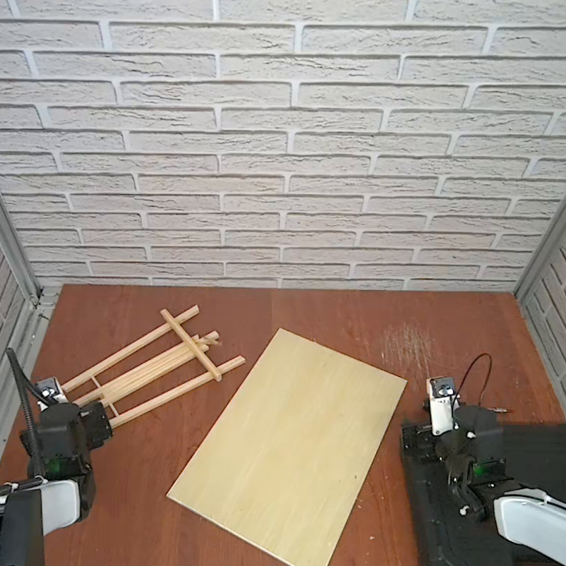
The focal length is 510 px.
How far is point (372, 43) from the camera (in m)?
0.840
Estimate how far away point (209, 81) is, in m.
0.886
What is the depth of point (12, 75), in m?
0.876
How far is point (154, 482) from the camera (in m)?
0.931
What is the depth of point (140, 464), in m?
0.950
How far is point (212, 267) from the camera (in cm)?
121.4
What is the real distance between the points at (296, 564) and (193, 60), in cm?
85.4
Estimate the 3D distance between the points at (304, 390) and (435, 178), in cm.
50.8
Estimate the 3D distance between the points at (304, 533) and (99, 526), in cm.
35.4
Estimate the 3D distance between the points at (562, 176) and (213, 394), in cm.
82.9
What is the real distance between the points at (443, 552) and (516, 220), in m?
0.730
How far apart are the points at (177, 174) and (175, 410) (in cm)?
47.5
